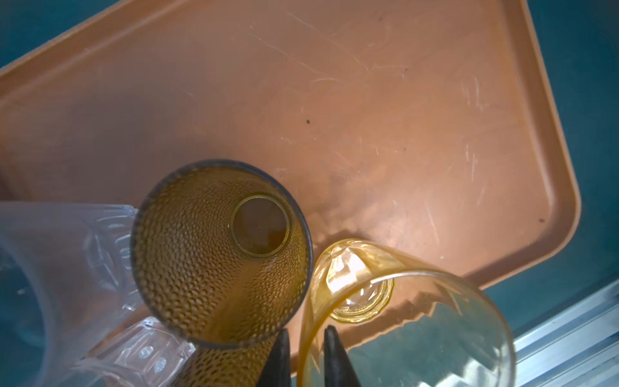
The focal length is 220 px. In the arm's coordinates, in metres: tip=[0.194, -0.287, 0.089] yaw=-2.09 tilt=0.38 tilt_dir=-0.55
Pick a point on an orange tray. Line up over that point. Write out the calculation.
Orange tray: pixel (390, 104)
Spot straight below the gripper: (301, 275)
Offset right in the image: about 0.065 m
Offset up in the image: about 0.118 m
Image right, in the arm's axes = (cos(yaw), sin(yaw)) = (cos(-2.09), sin(-2.09)) = (-0.496, -0.868)
Image up, in the arm's axes = (-sin(yaw), cos(yaw)) = (0.868, -0.496)
Move = offset right * image right + offset up * image up = 0.065 * (-0.496, -0.868) + 0.118 * (0.868, -0.496) = (0.070, -0.115) m
Goal = tip + move = (0.194, -0.287) + (0.070, -0.115) = (0.264, -0.402) m
Distance to move = sqrt(0.070^2 + (-0.115)^2) = 0.135 m
Lined up already (within 0.02 m)? 0.135 >= 0.02, so no
